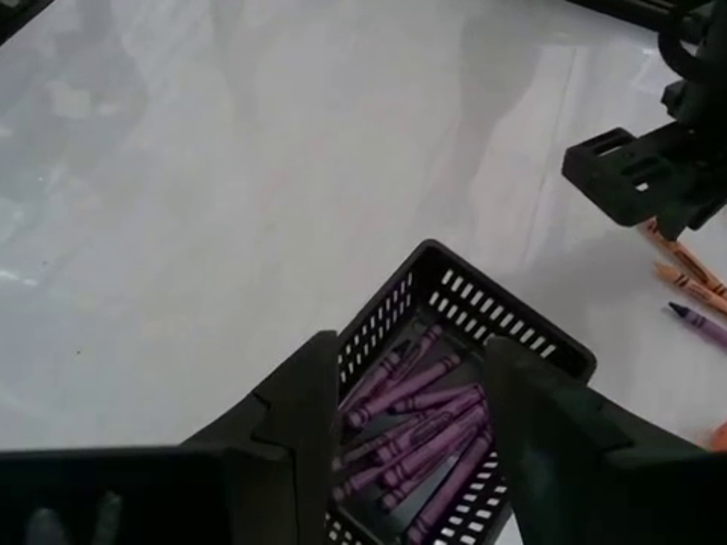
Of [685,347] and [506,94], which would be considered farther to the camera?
[506,94]

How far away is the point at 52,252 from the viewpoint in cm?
31.4

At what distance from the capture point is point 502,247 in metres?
0.350

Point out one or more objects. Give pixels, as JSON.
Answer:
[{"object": "black basket", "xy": [514, 327]}]

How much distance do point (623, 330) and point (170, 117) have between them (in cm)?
36.2

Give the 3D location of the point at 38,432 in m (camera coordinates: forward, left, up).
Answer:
(0.265, 0.177, -0.087)

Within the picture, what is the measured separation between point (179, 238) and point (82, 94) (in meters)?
0.155

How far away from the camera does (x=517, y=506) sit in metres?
0.083

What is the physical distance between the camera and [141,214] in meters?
0.333

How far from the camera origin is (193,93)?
15.27 inches

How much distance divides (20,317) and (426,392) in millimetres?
247

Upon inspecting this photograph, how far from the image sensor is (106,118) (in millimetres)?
368

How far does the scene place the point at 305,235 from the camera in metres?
0.339

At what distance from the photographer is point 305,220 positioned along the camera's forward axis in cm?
34.5

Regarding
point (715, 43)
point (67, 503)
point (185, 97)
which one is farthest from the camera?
point (185, 97)

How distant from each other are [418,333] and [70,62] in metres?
0.348

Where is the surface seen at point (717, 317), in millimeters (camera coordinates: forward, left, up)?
(342, -248, -31)

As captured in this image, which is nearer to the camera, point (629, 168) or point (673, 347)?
point (629, 168)
